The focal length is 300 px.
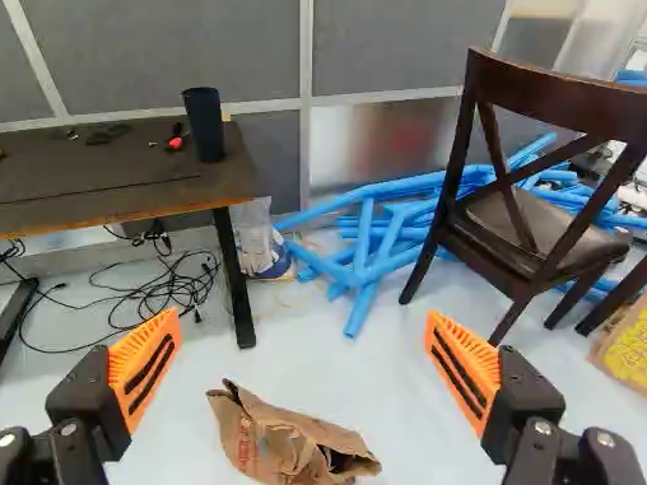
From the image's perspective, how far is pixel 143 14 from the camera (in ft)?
2.976

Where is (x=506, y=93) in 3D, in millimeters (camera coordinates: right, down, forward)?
(374, -305, 656)

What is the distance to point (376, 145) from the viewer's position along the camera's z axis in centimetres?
148.6

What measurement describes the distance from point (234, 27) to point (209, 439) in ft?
4.340

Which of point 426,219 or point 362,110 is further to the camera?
point 426,219

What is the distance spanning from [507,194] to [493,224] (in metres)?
0.162

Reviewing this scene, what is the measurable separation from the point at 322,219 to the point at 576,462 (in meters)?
1.523

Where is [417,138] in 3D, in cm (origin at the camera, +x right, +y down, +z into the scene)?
(45.2, -50.5, 153.2)

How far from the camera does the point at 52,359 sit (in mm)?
996

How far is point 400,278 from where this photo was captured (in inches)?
55.10

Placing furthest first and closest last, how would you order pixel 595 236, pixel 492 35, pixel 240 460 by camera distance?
pixel 492 35 > pixel 595 236 > pixel 240 460

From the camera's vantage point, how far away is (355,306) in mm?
1176

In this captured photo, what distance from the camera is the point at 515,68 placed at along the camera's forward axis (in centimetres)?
62.1

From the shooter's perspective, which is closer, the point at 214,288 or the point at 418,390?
the point at 418,390

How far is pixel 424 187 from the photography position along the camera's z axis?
5.313 ft

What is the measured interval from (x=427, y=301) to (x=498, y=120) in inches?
39.44

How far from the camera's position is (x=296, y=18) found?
1.089 m

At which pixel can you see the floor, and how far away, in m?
[292, 451], 0.634 m

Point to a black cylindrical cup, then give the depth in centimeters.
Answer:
(205, 129), 73.8 centimeters
